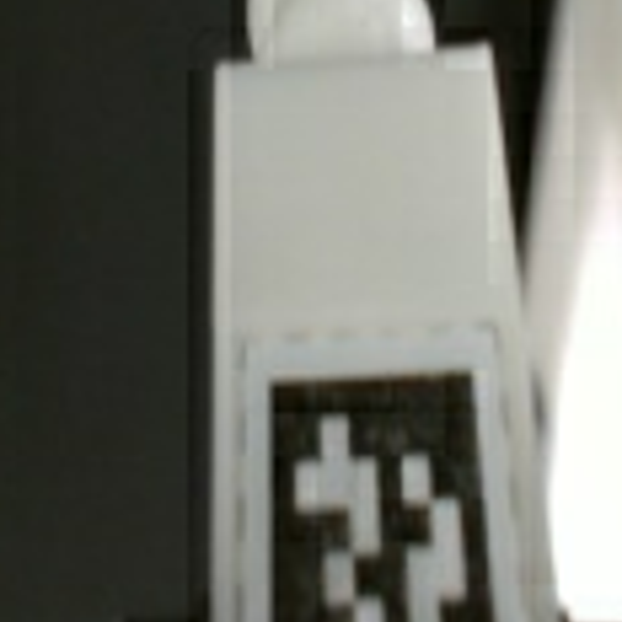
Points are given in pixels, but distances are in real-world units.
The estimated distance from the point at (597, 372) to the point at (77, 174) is 13.2 centimeters.
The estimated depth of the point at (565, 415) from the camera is 21.3 centimeters.
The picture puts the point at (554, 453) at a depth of 21.6 centimeters.
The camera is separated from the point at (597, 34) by 20.1 centimeters.
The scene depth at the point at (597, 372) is 21.4 centimeters.
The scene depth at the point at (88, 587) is 21.6 centimeters.
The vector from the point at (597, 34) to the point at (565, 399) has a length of 5.1 centimeters.
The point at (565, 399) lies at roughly 21.3 centimeters from the camera.
